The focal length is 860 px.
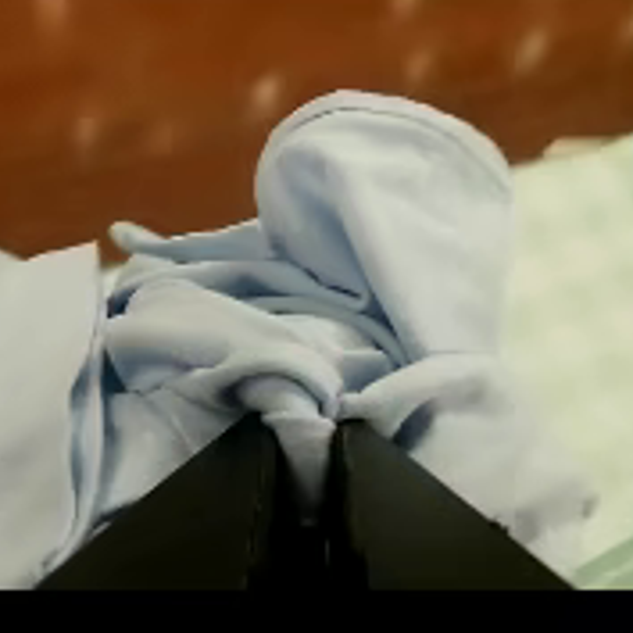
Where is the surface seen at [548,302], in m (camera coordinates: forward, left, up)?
(0.808, -0.219, 0.014)

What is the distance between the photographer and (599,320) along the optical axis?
792mm

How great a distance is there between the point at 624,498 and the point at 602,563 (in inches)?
2.29

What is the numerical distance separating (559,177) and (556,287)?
0.450ft

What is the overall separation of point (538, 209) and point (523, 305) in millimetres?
125

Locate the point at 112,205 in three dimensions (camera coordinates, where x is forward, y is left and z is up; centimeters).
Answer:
(74.0, 17.6, 9.6)

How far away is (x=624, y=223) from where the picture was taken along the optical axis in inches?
35.02

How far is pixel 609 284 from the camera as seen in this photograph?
0.831m

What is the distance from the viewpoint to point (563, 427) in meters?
0.720

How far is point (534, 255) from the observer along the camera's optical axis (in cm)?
83.5

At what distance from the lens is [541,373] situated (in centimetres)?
74.5

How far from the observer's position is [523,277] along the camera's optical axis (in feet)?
2.681

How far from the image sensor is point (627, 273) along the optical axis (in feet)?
2.774

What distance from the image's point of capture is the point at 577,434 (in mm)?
719

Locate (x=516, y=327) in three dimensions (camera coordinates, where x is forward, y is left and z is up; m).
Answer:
(0.769, -0.179, -0.010)
